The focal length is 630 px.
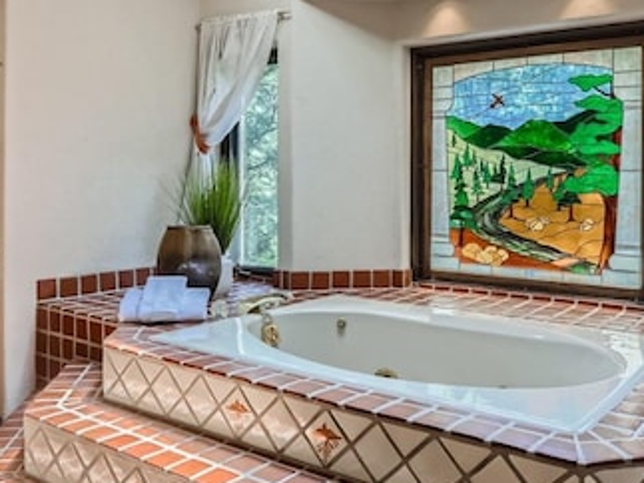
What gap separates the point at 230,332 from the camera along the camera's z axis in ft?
8.31

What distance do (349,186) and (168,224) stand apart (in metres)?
1.06

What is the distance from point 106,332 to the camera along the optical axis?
271cm

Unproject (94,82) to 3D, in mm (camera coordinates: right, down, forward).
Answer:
(-1127, -801, 3160)

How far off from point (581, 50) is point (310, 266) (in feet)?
5.59

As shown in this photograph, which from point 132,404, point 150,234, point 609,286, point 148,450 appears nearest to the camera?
point 148,450

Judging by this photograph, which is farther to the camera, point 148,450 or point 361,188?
point 361,188

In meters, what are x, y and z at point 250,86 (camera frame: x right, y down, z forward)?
(-0.38, -0.84, 3.34)

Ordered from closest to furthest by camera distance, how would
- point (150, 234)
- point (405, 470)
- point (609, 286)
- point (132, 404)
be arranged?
1. point (405, 470)
2. point (132, 404)
3. point (609, 286)
4. point (150, 234)

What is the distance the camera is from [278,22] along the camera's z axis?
3259mm

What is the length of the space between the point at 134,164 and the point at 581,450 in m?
2.66

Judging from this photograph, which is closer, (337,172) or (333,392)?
(333,392)

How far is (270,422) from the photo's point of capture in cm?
189

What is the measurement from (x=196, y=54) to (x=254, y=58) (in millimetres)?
469

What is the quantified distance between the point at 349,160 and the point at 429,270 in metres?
0.75

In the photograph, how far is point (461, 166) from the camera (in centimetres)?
326

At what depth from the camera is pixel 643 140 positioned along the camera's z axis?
2.73m

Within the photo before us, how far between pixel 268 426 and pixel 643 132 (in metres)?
2.07

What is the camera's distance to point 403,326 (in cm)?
276

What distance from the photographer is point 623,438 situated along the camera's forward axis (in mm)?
1506

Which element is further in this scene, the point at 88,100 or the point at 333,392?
the point at 88,100

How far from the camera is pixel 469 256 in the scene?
331 centimetres

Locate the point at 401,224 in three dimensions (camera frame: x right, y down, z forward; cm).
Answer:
(44, -10, 342)
